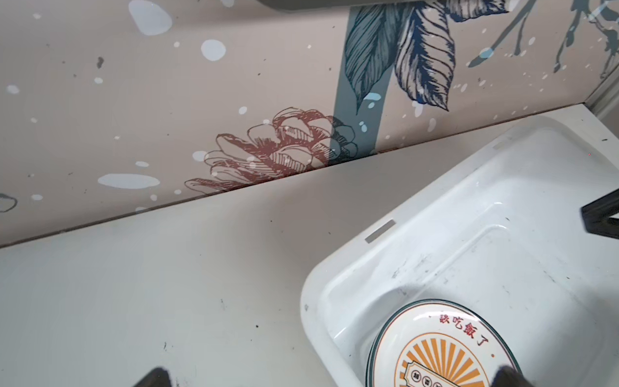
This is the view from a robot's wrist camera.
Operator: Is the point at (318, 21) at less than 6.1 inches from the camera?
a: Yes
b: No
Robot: b
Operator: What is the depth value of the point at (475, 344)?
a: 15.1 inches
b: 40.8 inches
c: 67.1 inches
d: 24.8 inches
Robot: a
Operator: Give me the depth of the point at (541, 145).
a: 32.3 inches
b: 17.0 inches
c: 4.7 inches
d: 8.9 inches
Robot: b
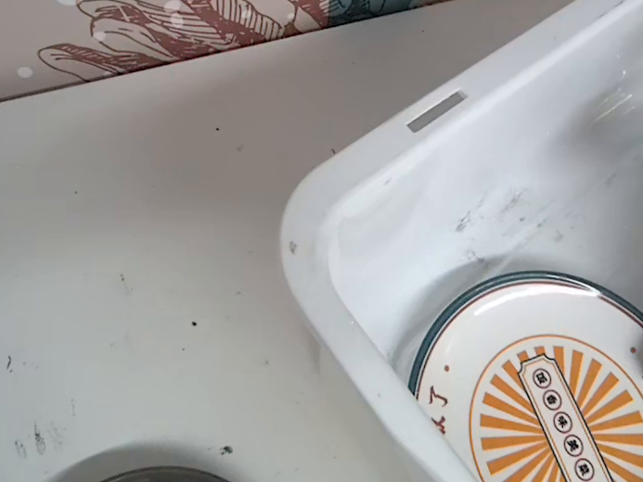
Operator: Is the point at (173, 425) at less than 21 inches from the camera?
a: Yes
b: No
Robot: a
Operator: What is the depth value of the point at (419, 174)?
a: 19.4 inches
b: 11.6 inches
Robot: b
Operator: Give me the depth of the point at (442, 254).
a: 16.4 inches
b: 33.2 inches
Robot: a
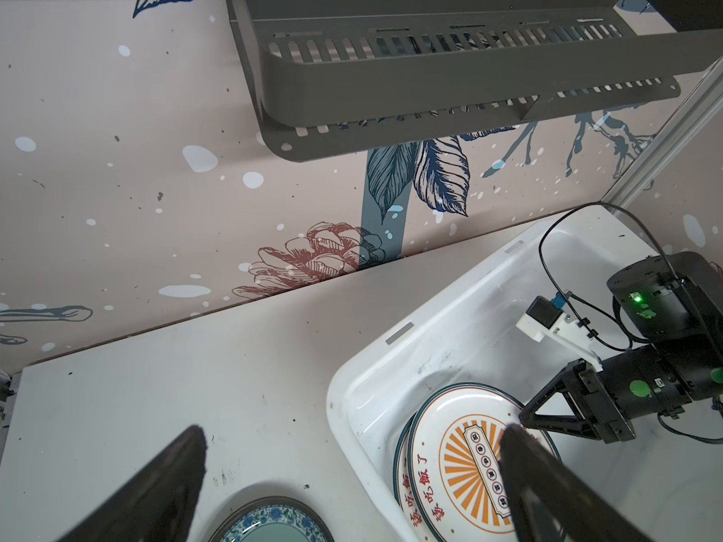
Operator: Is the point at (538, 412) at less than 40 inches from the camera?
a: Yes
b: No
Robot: a
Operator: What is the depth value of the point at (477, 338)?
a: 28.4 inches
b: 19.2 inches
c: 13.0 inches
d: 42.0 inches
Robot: b
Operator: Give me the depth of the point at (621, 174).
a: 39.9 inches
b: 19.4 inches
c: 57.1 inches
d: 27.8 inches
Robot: d
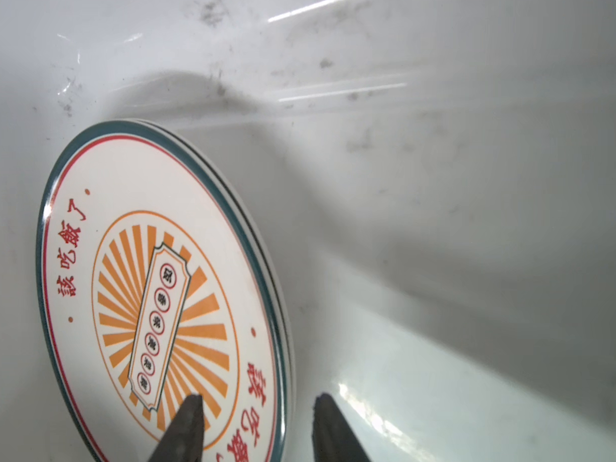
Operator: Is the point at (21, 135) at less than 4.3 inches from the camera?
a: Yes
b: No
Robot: b
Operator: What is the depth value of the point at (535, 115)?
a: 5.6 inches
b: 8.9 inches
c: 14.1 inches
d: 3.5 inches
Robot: d
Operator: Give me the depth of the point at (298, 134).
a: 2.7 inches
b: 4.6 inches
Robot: b
